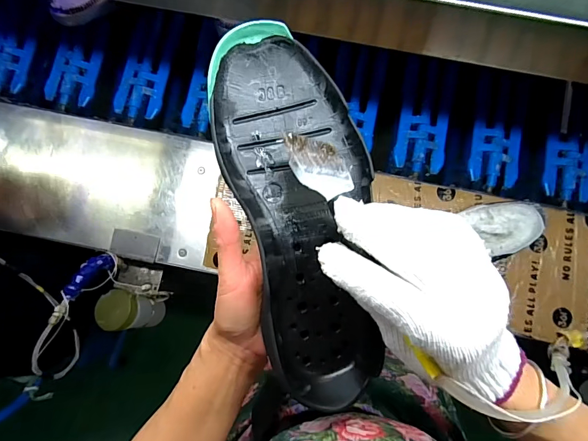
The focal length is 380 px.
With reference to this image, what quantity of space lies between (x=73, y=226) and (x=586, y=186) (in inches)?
38.24

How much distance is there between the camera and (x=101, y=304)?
2.252ft

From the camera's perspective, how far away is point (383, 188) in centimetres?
68.2

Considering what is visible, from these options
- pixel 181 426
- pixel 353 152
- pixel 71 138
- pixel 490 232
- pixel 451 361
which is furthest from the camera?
pixel 71 138

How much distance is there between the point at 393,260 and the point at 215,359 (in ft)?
0.56

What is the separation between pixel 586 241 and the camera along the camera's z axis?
669 mm

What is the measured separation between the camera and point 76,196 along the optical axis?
0.69 meters

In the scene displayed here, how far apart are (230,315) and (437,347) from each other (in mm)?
140

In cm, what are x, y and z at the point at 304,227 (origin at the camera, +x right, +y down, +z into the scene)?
(0.8, 0.5, 27.2)

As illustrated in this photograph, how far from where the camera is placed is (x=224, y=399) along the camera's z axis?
1.006ft

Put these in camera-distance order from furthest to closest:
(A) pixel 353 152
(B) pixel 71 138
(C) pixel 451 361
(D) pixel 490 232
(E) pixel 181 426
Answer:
(B) pixel 71 138 → (D) pixel 490 232 → (E) pixel 181 426 → (A) pixel 353 152 → (C) pixel 451 361

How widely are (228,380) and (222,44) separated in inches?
9.86

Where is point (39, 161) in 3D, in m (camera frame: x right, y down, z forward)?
(-0.478, -0.111, 0.704)

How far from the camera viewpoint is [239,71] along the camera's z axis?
264 mm

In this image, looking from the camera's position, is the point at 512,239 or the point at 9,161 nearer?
the point at 512,239

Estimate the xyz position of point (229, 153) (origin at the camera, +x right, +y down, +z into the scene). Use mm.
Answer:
(-46, -47, 265)

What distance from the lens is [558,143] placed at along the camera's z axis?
0.73m

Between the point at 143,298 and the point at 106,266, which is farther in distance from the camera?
the point at 143,298

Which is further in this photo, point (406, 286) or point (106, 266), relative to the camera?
point (106, 266)

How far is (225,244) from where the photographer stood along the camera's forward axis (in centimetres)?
25.3

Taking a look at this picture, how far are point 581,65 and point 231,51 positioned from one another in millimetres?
792

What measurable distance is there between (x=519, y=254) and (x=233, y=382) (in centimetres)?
58.7

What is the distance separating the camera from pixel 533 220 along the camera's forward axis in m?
0.62
